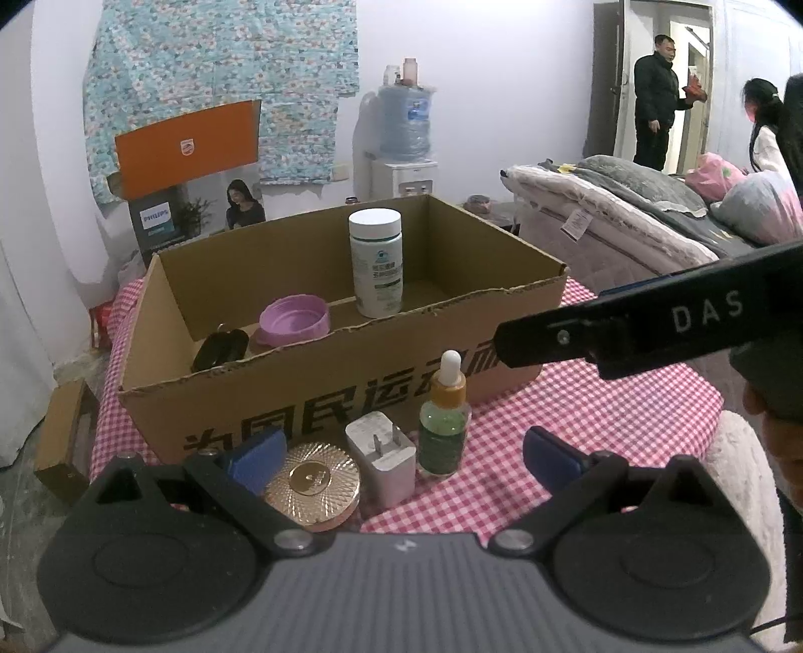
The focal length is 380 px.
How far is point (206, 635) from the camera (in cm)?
3.3
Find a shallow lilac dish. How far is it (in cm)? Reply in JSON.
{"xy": [296, 318], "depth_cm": 39.5}
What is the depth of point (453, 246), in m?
0.39
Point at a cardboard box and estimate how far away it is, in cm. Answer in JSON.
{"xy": [472, 277], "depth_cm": 37.8}
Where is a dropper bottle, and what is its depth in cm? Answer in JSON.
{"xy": [444, 416], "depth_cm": 21.7}
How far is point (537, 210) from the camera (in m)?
0.79
